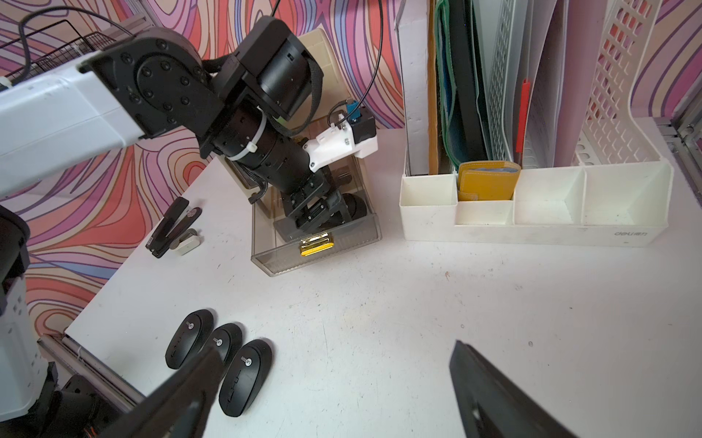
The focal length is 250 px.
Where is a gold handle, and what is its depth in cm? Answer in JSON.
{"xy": [313, 245], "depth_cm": 36.4}
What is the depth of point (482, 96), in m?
0.322
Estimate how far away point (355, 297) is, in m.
0.420
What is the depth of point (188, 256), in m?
0.596
